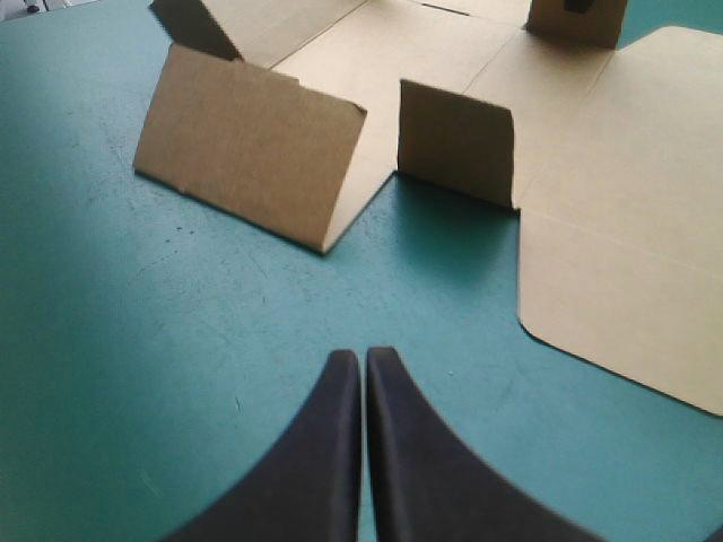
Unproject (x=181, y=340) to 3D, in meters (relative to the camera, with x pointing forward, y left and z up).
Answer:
(0.335, 0.106, -0.058)

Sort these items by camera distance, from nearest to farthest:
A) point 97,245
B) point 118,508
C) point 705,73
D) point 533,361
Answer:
1. point 118,508
2. point 533,361
3. point 97,245
4. point 705,73

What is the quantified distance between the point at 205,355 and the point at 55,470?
91mm

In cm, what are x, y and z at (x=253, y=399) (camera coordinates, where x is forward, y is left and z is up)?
(30.8, 5.7, -8.6)

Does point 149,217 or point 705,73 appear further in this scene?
point 705,73

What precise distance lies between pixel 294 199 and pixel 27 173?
23.4 cm

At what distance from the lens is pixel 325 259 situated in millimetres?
379

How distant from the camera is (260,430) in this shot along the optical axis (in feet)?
0.968

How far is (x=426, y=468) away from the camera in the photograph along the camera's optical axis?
0.073m

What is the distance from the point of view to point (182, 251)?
387mm

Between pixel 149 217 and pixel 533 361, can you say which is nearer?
pixel 533 361

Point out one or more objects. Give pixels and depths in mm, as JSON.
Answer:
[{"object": "raised wall", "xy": [254, 148], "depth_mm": 396}]

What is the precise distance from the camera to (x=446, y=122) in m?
0.378

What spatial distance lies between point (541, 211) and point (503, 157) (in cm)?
6.1

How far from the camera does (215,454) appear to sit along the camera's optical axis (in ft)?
0.941

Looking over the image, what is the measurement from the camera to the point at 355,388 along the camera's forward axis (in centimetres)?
9.8

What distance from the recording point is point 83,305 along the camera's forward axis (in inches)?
13.98

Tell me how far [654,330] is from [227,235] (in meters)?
0.281
